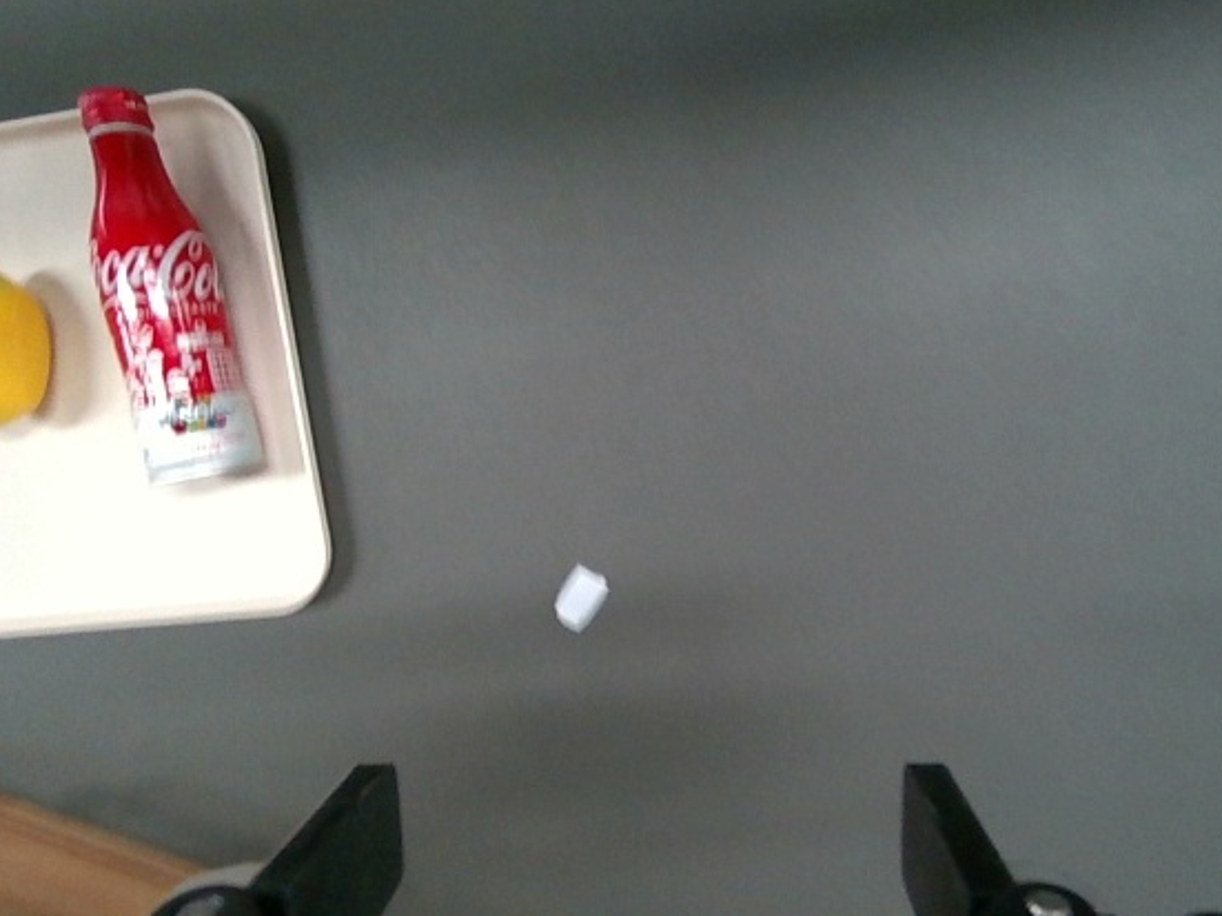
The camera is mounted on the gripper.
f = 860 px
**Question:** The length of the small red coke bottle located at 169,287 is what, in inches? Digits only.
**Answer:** 7.4

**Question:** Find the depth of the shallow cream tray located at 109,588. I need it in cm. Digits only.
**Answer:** 47.3

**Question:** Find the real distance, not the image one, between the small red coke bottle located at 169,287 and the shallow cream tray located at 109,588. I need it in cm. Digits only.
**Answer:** 18.3

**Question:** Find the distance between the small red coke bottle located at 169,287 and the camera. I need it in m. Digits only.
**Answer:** 0.408

